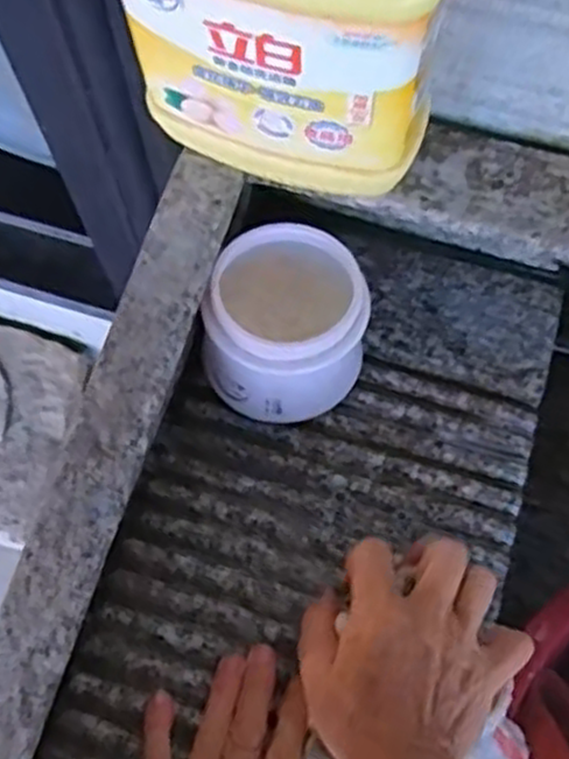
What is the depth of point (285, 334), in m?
0.469
